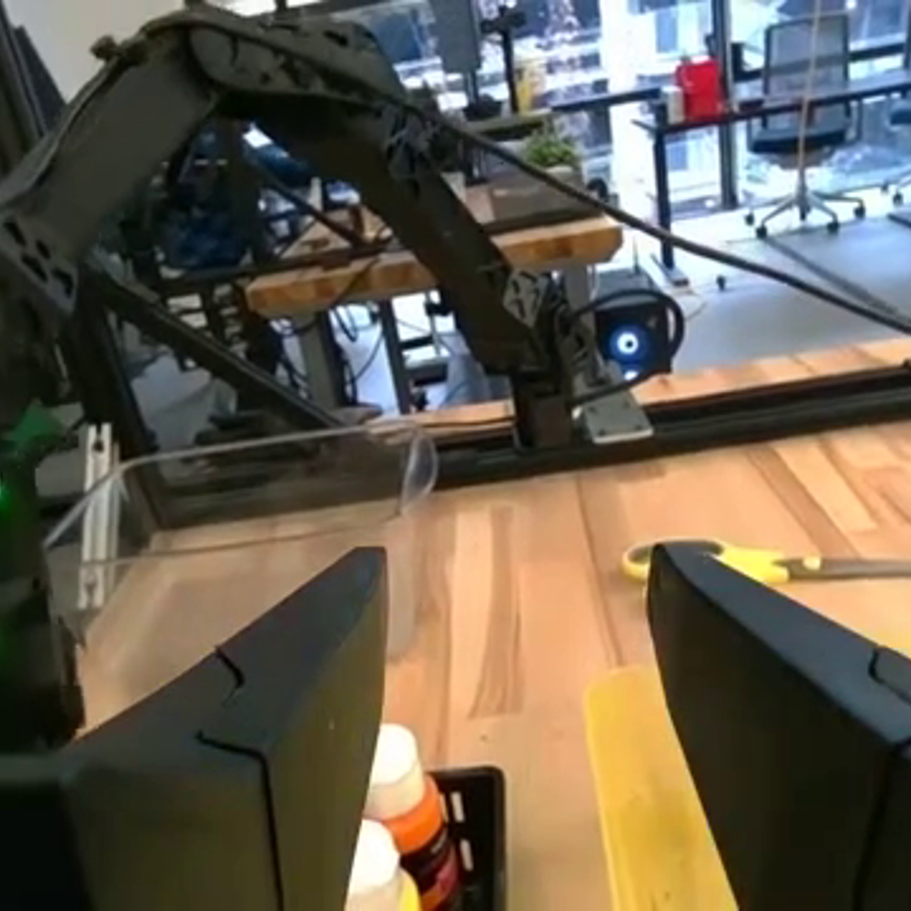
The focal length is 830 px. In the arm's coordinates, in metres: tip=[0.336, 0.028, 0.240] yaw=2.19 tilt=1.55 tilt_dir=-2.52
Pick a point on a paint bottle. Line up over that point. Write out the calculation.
Paint bottle: pixel (403, 795)
Going straight down, the gripper lands: below the picture
Error right in the picture: about -0.065 m
Error up in the picture: about 0.132 m
Picture right, in the arm's axes = (cos(yaw), sin(yaw)) = (cos(2.19), sin(2.19)) = (-0.580, 0.814)
Picture up, in the arm's axes = (-sin(yaw), cos(yaw)) = (-0.814, -0.580)
Move = error right * picture right + error up * picture up = -0.065 * (-0.580, 0.814) + 0.132 * (-0.814, -0.580) = (-0.070, -0.129) m
New position = tip + move = (0.336, 0.028) + (-0.070, -0.129) = (0.266, -0.101) m
Distance to move = sqrt((-0.070)^2 + (-0.129)^2) = 0.147 m
Lined up to begin with (within 0.02 m)? 0.147 >= 0.02, so no
